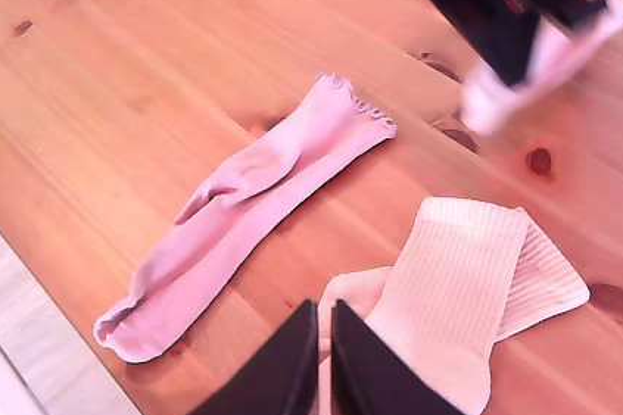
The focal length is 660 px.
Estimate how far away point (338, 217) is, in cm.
44.8
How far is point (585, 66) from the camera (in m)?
0.50
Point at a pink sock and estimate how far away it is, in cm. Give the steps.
Pixel: (255, 189)
Edges: (102, 343), (358, 102)
Size in the image = sqrt((358 - 102)^2 + (343 - 102)^2) = 352 px
True size: about 24.1 cm
Distance from the camera = focal length * true size / size in the image = 660 * 24.1 / 352 = 45.2 cm
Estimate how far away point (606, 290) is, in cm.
39.3
